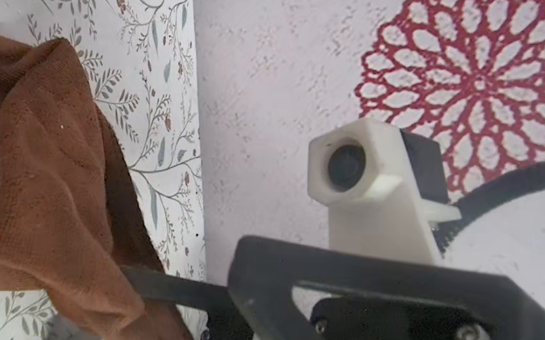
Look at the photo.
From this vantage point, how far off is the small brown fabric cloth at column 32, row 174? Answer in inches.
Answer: ~6.1 inches
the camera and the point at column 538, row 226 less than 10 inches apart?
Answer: no
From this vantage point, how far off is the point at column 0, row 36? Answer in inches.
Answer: ~7.2 inches
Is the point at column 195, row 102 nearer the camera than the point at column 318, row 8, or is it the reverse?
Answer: the point at column 195, row 102
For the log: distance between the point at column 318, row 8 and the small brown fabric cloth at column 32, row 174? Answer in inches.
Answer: ~18.4 inches
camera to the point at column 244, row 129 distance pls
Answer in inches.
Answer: ~22.8 inches
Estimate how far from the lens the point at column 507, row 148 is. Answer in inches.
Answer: ~21.3 inches
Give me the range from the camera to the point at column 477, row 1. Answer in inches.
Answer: ~21.4 inches
